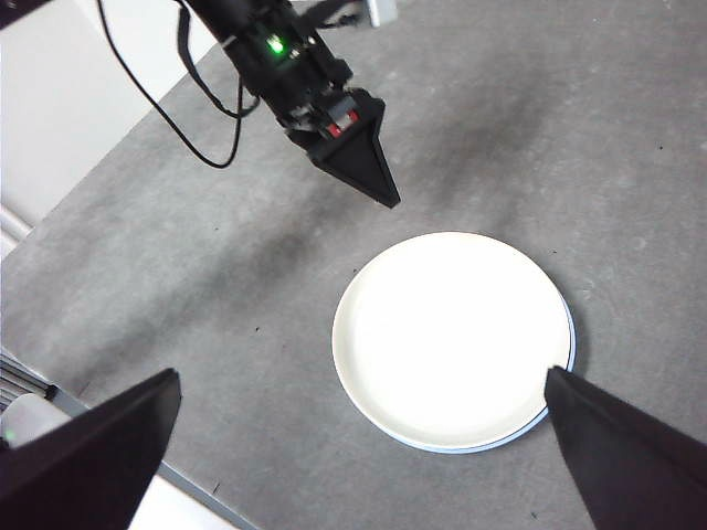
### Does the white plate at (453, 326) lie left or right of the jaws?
Hmm, right.

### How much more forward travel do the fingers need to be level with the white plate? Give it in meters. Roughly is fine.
About 0.31 m along the axis.

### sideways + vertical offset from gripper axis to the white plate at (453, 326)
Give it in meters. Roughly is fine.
Move 0.08 m to the right and 0.15 m down.

